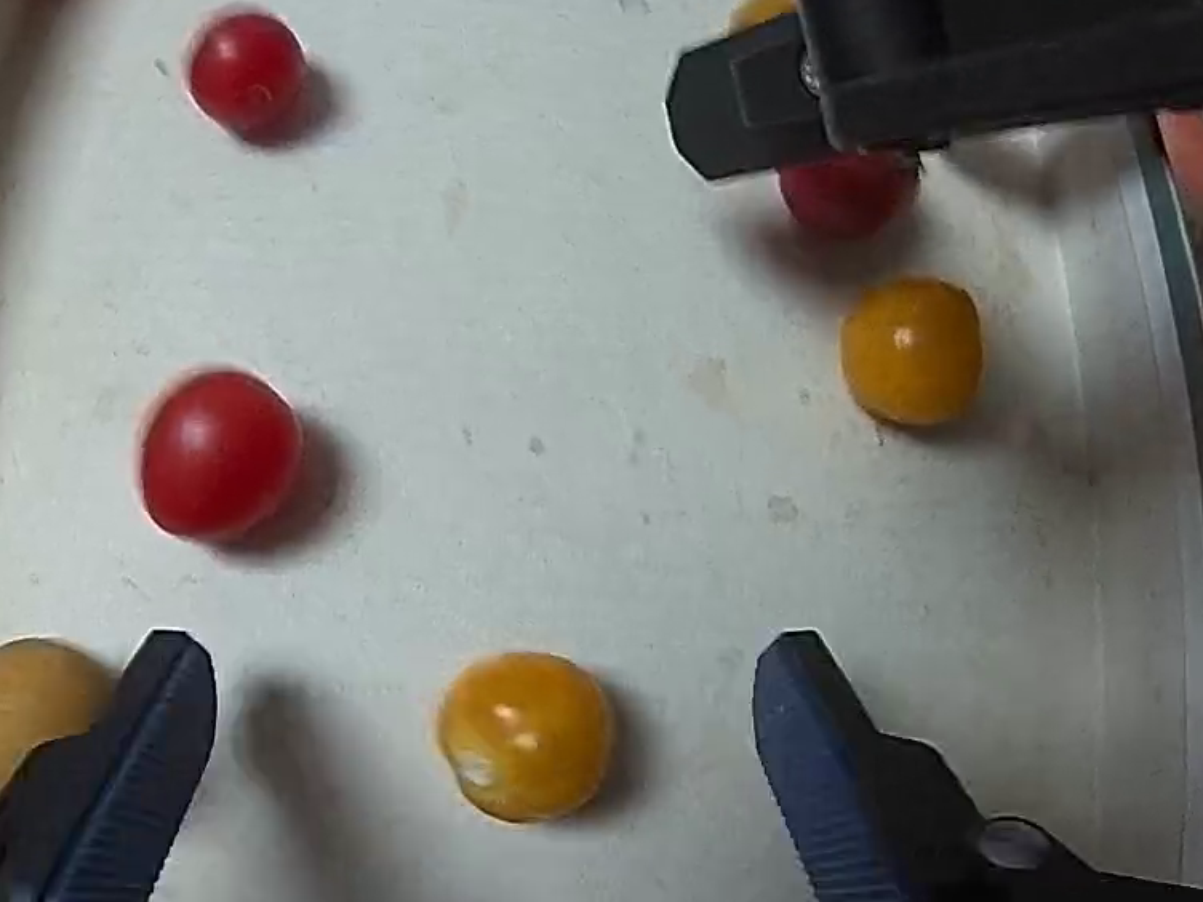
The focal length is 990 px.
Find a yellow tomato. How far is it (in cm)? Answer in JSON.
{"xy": [522, 722], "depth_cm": 11.2}
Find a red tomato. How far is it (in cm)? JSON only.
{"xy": [219, 454], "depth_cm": 12.3}
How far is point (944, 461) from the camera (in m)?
0.144
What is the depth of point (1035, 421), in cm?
14.6
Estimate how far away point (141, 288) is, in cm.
15.3
